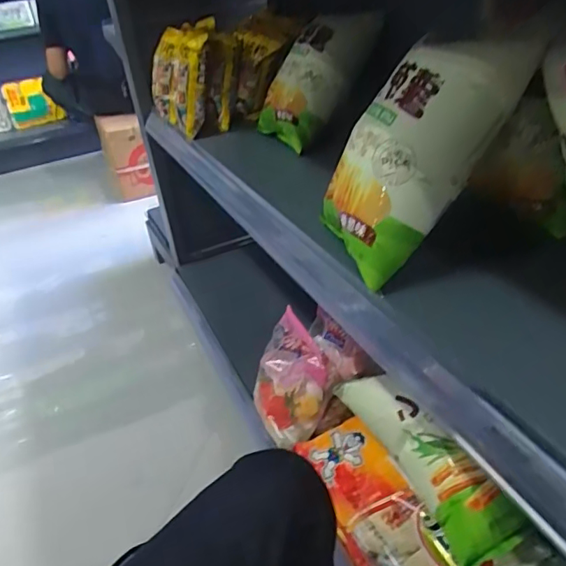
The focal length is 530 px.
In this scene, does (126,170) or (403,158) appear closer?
(403,158)

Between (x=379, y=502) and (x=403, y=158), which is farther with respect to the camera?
(x=379, y=502)

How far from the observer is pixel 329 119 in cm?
91.4

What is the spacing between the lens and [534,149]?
0.546m

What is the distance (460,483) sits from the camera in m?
0.556

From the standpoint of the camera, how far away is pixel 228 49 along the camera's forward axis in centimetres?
103.1

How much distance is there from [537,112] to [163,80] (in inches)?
35.53

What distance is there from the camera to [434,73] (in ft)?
1.565

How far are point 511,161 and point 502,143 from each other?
0.075 ft

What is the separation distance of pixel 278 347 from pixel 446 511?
1.338ft

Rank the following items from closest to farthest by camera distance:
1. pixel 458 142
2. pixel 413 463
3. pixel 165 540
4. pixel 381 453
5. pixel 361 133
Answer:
pixel 165 540
pixel 458 142
pixel 361 133
pixel 413 463
pixel 381 453

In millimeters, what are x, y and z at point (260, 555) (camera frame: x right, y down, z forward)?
(-16, 192, 377)

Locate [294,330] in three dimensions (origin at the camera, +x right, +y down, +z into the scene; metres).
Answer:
(0.019, 0.079, 0.893)

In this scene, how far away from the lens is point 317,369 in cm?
83.7

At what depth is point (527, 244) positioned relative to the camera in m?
0.593

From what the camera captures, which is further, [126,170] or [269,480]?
[126,170]

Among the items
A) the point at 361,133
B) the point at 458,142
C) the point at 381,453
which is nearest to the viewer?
the point at 458,142

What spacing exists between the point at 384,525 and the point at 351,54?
27.91 inches

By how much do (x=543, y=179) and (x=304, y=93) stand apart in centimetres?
45.6

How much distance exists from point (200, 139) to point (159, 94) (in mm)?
243

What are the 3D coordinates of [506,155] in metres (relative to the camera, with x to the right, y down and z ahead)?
(0.231, -0.132, 0.552)

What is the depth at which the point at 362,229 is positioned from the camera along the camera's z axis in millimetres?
509

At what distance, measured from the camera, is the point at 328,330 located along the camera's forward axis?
918 millimetres
